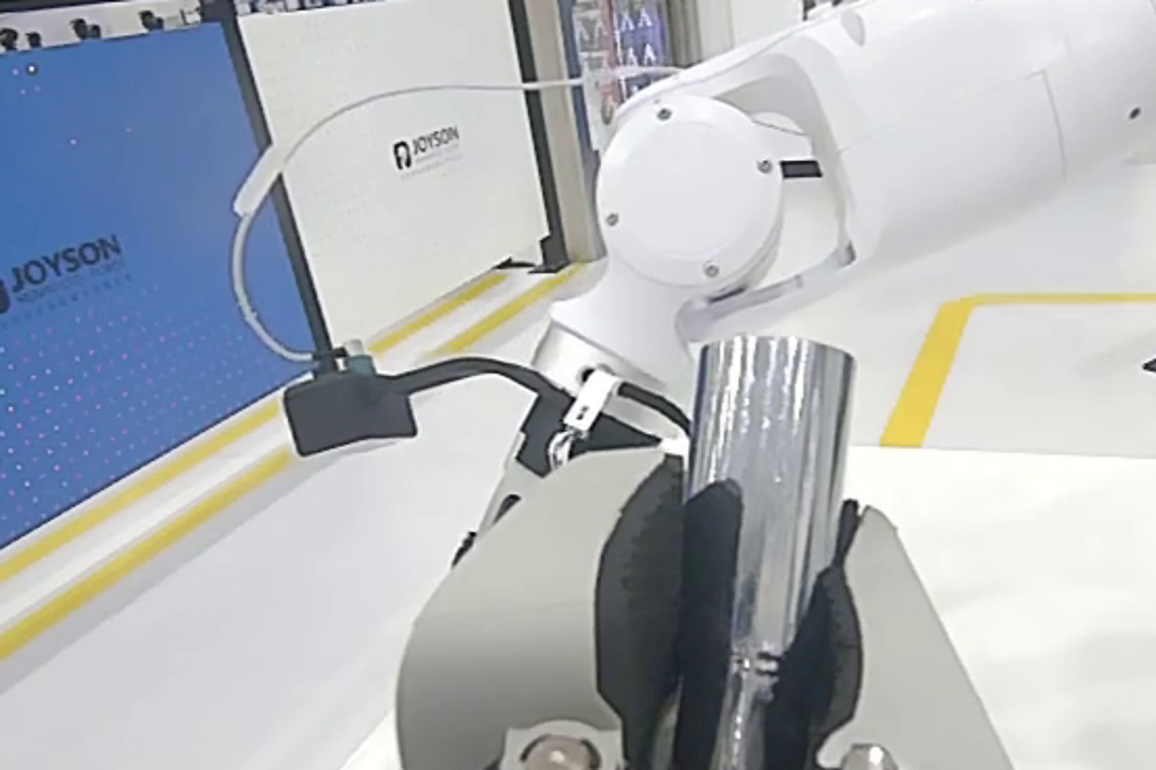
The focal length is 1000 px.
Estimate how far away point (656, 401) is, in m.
0.423
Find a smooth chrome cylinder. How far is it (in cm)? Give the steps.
Pixel: (768, 422)
Endpoints: (684, 558), (823, 570)
Apparent size = sqrt((823 - 684)^2 + (570 - 558)^2) = 140 px
Real size: about 1.6 cm
Distance from the camera = focal length * real size / apparent size = 1000 * 1.6 / 140 = 11.4 cm
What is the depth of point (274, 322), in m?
2.802
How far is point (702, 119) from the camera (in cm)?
38.2
